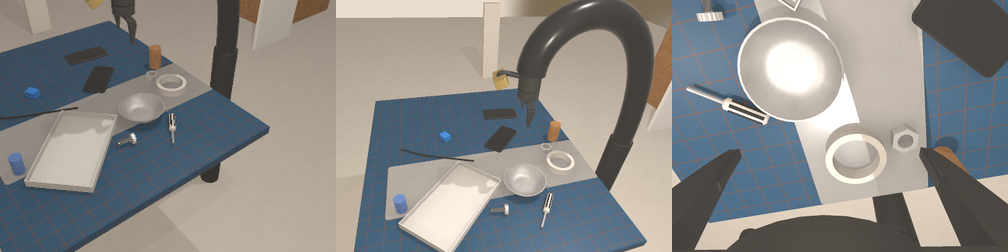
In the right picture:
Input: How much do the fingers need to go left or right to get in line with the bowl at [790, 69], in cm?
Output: Left by 6.0 cm.
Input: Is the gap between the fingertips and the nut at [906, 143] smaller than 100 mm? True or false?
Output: False.
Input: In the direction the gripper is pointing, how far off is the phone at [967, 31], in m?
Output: 0.224 m.
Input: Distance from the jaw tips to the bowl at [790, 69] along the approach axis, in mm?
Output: 229 mm.
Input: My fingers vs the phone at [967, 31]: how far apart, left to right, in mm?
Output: Right by 173 mm.
